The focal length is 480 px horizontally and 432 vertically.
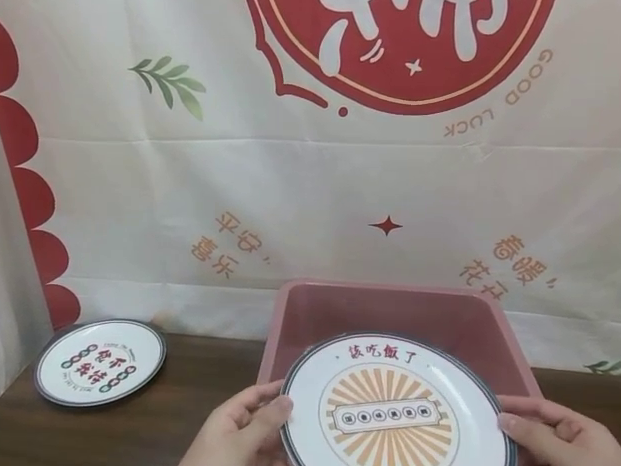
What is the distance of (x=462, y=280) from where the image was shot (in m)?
0.686

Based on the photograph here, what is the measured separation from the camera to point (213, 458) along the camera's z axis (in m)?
0.347

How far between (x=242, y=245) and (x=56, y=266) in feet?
0.964

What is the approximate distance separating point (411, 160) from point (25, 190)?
520 millimetres

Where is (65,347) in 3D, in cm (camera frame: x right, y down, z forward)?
(-36.9, 19.3, 69.4)

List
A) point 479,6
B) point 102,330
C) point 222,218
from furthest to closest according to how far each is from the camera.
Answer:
point 102,330
point 222,218
point 479,6

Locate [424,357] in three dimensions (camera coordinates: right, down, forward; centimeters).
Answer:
(10.2, 12.5, 45.2)

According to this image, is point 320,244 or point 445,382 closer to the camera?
point 445,382

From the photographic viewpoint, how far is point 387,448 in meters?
0.382

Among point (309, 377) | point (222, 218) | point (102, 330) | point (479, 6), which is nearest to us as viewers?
point (309, 377)

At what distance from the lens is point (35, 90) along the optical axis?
552mm

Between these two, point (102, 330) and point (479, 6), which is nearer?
point (479, 6)

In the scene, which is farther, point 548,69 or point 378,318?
point 378,318

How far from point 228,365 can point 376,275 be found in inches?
10.38

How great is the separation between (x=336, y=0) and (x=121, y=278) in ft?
1.702

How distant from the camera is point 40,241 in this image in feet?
2.185

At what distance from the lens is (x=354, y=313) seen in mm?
704

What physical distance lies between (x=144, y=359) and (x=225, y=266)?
0.192m

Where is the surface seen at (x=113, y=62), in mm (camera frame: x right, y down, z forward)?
(-235, -227, 537)

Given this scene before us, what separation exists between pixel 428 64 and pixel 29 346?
0.703 meters

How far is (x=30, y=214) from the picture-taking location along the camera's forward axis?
2.109 ft

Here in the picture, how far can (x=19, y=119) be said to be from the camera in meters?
0.571

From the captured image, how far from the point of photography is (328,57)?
0.525 metres
